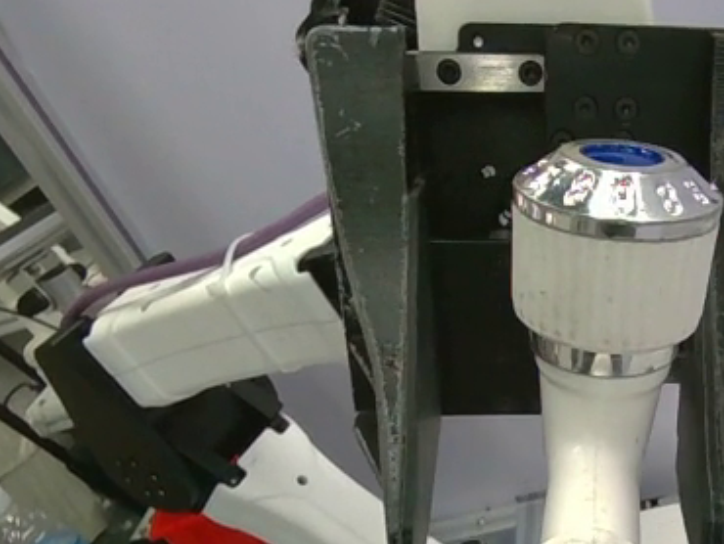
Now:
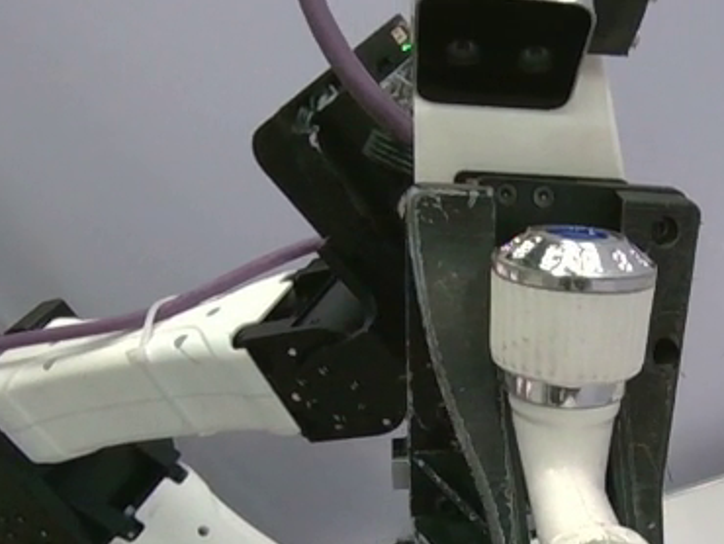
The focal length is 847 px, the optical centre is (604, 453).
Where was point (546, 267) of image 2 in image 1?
moved
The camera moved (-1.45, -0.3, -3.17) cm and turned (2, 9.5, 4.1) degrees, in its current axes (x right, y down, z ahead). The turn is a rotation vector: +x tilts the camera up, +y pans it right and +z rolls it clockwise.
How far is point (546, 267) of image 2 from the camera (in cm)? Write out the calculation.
Same point in image 1: it moved, so can't triangulate
Depth by eye: about 18.8 cm
